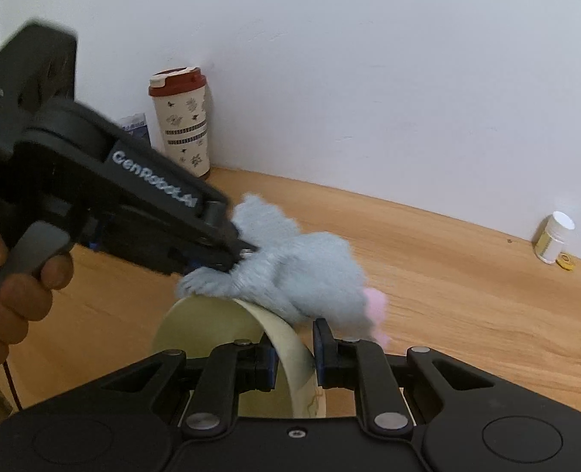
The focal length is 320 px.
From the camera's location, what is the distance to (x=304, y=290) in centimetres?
14.6

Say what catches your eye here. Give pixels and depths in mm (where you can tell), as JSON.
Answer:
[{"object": "worktop", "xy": [451, 276], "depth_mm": 337}, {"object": "fluffy grey cloth", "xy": [301, 272], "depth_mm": 150}, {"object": "cream bowl", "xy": [233, 336]}]

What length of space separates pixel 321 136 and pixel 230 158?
0.167 meters

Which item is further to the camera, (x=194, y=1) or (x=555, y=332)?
(x=194, y=1)

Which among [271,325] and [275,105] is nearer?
[271,325]

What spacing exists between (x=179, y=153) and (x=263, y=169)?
13.6 cm

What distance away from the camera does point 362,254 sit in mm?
369

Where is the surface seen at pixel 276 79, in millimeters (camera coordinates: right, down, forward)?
(-20, -212, 399)

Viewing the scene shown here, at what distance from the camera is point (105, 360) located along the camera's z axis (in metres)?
0.266

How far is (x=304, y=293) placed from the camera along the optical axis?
145 millimetres

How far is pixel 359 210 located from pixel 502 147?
21.3 centimetres

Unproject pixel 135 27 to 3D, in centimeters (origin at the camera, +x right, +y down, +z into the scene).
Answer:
(-26.0, -35.2, 40.6)

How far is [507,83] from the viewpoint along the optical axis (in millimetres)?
276

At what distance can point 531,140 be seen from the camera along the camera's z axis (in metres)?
0.300

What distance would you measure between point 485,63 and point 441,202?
203 mm

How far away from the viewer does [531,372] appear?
234mm

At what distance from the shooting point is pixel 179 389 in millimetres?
76

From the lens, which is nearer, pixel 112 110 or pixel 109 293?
pixel 109 293
